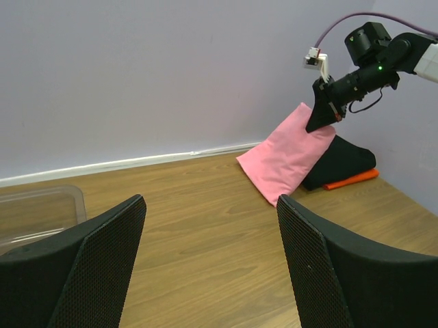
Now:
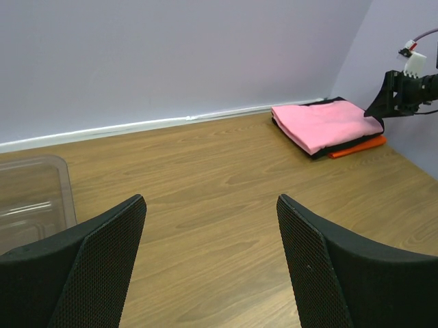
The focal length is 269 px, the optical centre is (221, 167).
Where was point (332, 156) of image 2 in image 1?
[327, 187]
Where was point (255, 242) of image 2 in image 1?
[254, 268]
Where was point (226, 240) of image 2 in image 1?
[227, 265]
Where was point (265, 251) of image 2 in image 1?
[264, 277]
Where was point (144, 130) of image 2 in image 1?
[151, 164]
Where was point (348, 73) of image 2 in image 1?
hidden
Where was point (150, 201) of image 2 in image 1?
[156, 229]
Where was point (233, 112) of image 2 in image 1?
[233, 148]
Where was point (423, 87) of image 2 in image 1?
moved
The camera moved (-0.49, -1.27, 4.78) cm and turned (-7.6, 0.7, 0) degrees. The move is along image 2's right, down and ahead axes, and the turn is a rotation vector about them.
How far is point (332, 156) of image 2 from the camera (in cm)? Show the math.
Match in image 1: (327, 187)
Lens distortion: small
Without the rotation = (327, 187) rotated by (7.6, -0.7, 0) degrees = (323, 151)
Disparity in x = 323 − 332 = -9 px, too small to triangulate
Depth by eye ≈ 70.6 cm
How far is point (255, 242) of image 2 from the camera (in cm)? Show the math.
Match in image 1: (254, 268)
Lens distortion: small
Without the rotation = (254, 268) rotated by (7.6, -0.7, 0) degrees = (249, 229)
Disparity in y = 229 − 242 = -13 px
Pixels from centre = 229 − 167 = 62 px
Depth = (focal length × move down − pixels from centre × move ahead) / disparity = (269 × (-1.27) − 62 × 4.78) / (-13) = (-341.63 − 296.36) / (-13) = -637.99 / (-13) = 49.1 cm
